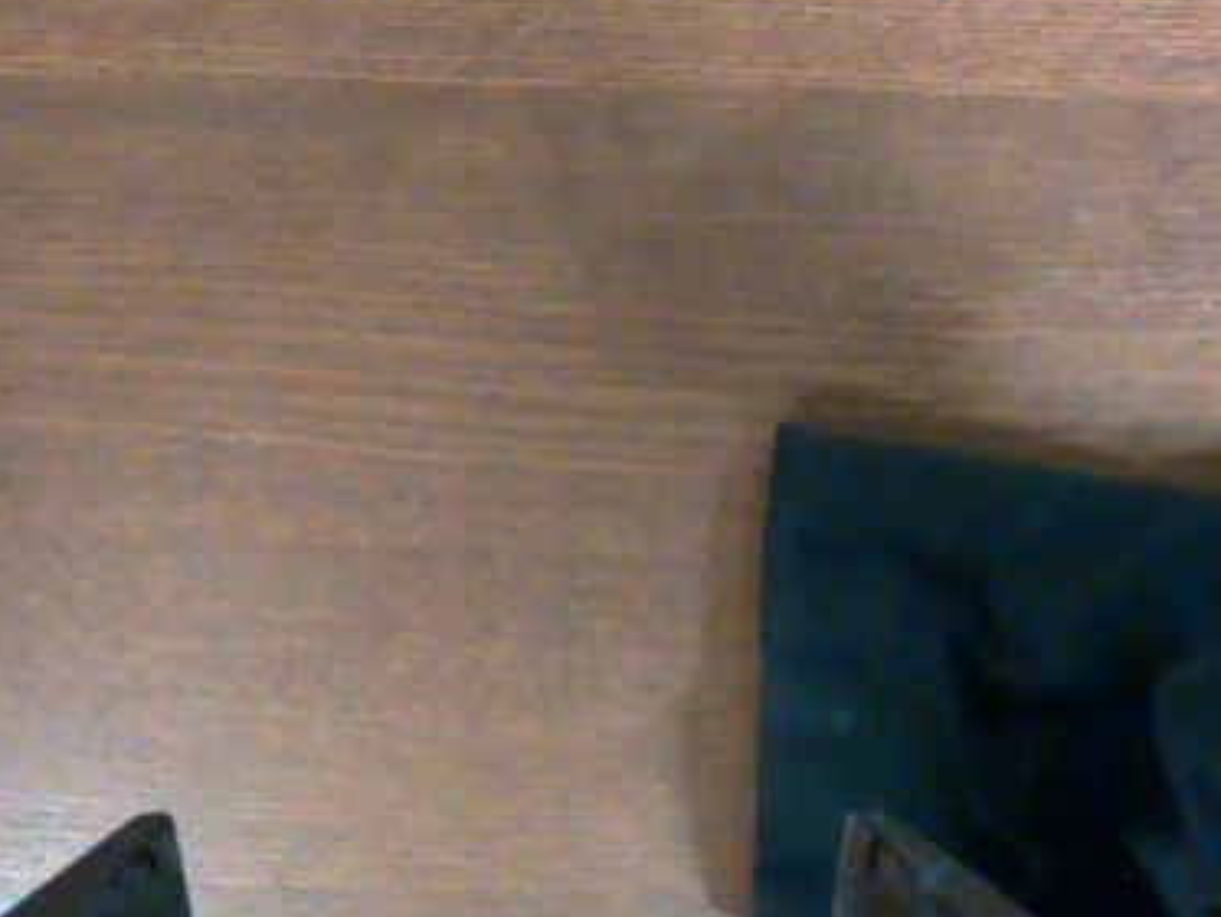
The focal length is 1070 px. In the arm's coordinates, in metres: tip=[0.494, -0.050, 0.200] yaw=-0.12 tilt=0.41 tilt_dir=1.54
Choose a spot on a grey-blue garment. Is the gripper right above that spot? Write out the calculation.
Grey-blue garment: at (1117, 673)
Going straight down, the gripper lands at: (545, 572)
Error right in the image: about 0.156 m
Error up in the image: about -0.024 m
Image right, in the arm's axes = (cos(yaw), sin(yaw)) = (cos(-0.12), sin(-0.12)) = (0.993, -0.120)
Image up, in the arm's axes = (-sin(yaw), cos(yaw)) = (0.120, 0.993)
Move = error right * image right + error up * image up = 0.156 * (0.993, -0.120) + (-0.024) * (0.120, 0.993) = (0.152, -0.043) m
Goal = tip + move = (0.494, -0.050) + (0.152, -0.043) = (0.646, -0.093) m
Distance to move = sqrt(0.152^2 + (-0.043)^2) = 0.158 m
Lined up (within 0.02 m)? 0.158 >= 0.02, so no
